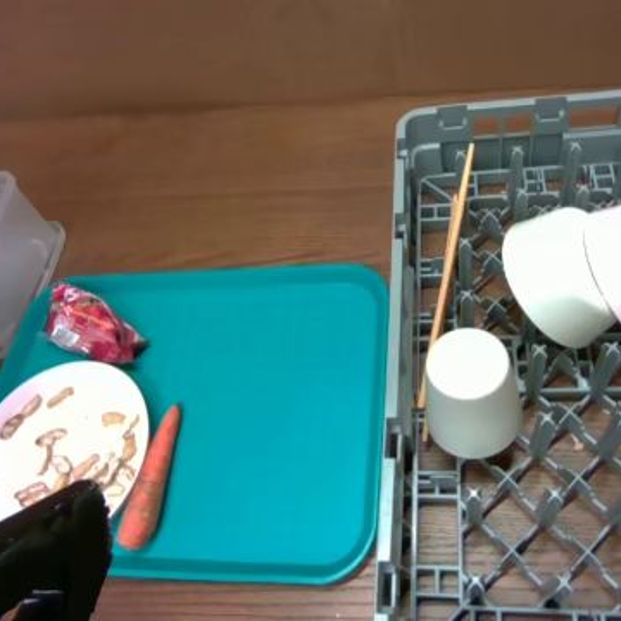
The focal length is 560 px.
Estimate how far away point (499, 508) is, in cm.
44.6
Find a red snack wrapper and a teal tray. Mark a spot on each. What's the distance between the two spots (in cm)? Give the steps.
Red snack wrapper: pixel (88, 330), depth ≈ 58.8 cm
Teal tray: pixel (264, 354), depth ≈ 55.8 cm
Difference across the image ≈ 19.3 cm
Depth difference = 58.8 − 55.8 = 3.0 cm
Total distance = √(difference across the image² + depth difference²) = √(19.3² + 3.0²) = 19.5 cm
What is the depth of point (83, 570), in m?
0.088
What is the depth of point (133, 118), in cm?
80.8
